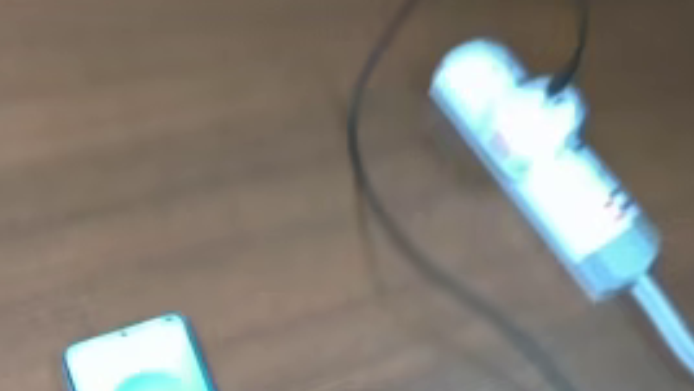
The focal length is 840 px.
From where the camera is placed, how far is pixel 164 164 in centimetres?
54.2

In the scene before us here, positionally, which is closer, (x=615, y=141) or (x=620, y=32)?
(x=615, y=141)

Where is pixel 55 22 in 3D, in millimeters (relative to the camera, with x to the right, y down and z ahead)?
(-200, -119, 574)

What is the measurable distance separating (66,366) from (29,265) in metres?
0.07

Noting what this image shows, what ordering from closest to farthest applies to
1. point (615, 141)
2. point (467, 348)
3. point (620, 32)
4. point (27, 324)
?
point (27, 324)
point (467, 348)
point (615, 141)
point (620, 32)

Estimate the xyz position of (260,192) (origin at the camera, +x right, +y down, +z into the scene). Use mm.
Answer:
(-57, -2, 553)

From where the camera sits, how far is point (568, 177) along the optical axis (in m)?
0.60

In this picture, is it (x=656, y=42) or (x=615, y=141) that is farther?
(x=656, y=42)

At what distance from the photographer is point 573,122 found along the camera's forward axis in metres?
0.59

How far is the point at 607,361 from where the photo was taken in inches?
22.17

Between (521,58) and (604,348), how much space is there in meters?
0.25

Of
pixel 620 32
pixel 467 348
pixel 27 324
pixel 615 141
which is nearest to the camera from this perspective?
pixel 27 324

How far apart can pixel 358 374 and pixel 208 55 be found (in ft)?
0.82

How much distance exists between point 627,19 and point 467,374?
39.8 cm

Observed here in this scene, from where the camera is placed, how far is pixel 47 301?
0.47 meters

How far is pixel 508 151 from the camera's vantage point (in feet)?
1.89

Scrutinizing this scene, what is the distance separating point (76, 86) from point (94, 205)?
90mm

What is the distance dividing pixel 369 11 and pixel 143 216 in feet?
0.85

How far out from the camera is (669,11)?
2.567 feet

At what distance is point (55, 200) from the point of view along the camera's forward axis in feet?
1.67

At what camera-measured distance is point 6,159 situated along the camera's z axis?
1.681 feet

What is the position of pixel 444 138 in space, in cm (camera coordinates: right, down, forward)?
(7.2, -4.2, 62.2)

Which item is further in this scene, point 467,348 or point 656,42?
point 656,42
